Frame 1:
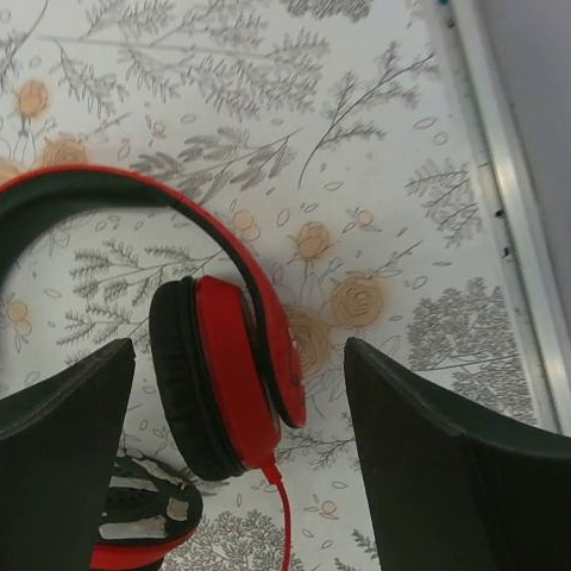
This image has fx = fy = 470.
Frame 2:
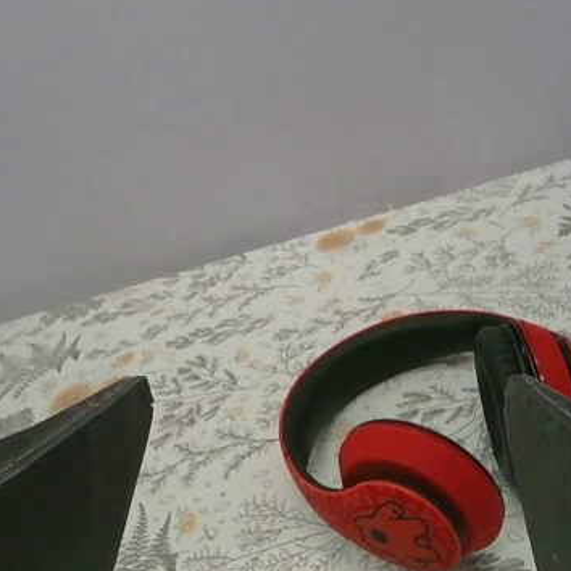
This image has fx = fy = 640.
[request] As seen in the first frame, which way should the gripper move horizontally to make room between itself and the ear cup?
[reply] right
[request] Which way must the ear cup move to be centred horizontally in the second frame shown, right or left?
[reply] left
